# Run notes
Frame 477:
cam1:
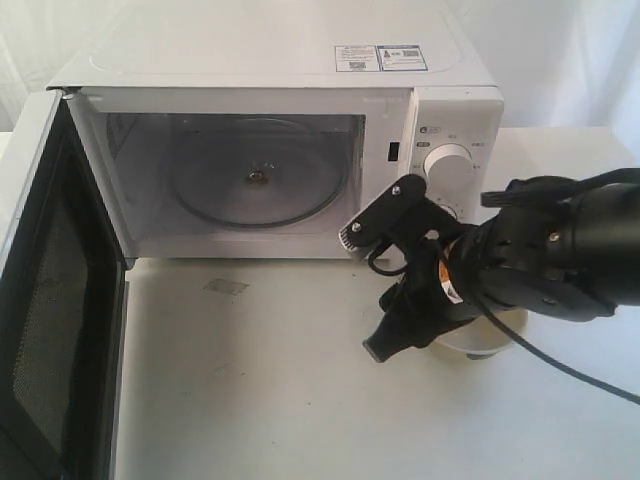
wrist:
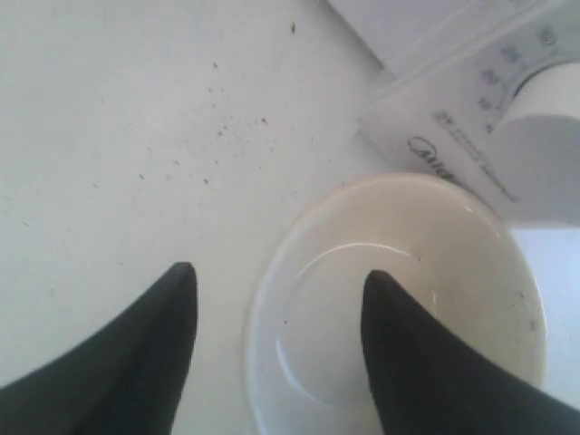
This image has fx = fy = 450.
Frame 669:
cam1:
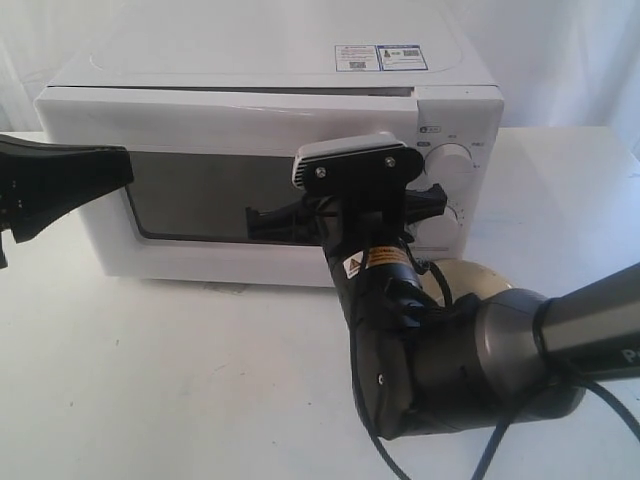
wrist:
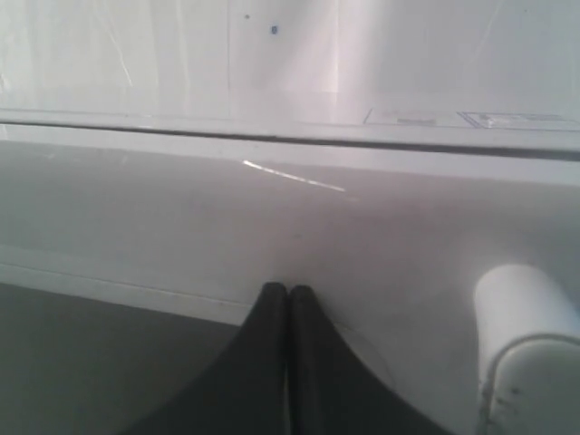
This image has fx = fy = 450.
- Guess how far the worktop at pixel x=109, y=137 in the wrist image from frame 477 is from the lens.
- 196 mm.
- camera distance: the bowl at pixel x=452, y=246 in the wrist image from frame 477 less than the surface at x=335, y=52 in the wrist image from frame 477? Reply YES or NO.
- YES.
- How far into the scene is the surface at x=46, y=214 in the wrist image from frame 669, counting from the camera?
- 133 mm.
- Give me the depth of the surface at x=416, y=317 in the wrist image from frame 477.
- 96 mm.
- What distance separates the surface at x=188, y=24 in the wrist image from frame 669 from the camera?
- 135 mm.
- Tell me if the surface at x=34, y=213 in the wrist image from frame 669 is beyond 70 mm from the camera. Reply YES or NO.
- YES.
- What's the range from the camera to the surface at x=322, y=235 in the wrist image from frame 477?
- 210 mm.
